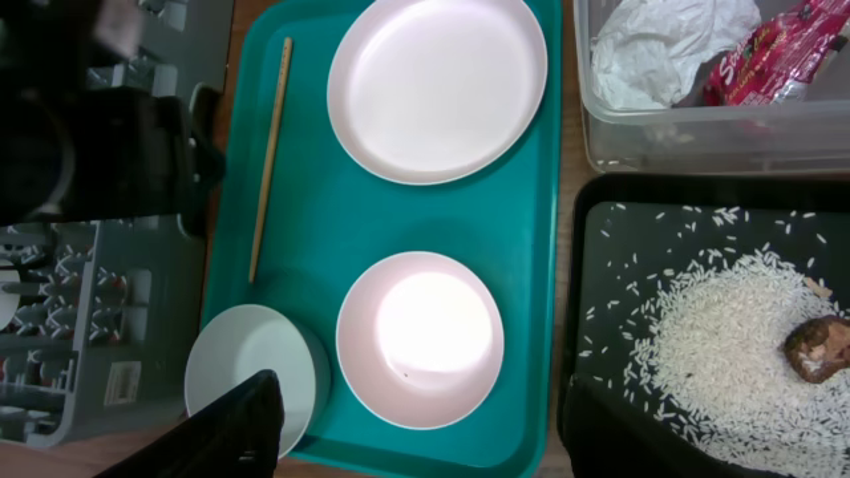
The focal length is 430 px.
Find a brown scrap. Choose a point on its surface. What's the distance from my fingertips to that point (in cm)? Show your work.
Where the fingertips would meet: at (420, 395), depth ≈ 9.5 cm
Brown scrap: at (817, 348), depth ≈ 25.0 cm
Forward = object depth − fingertip depth = 25.0 − 9.5 = 15.5 cm
Right of the fingertips ≈ 23.2 cm
Down from the fingertips ≈ 3.0 cm
Total distance = √(forward² + right² + down²) = √(15.5² + 23.2² + 3.0²) = 28.1 cm
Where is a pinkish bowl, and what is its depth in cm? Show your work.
Position in the image: (421, 337)
Edges: (420, 251), (420, 429)
Size in pixels = 429 − 251 = 178 px
Physical size ≈ 12.5 cm
Depth = focal length × physical size ÷ size in pixels = 430 × 12.5 ÷ 178 = 30.2 cm
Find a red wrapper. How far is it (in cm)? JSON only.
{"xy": [784, 60], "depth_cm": 28.1}
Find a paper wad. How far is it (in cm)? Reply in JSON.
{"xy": [664, 55], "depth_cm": 28.1}
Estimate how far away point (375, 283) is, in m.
0.328
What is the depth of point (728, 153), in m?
0.268
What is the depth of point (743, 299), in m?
0.282
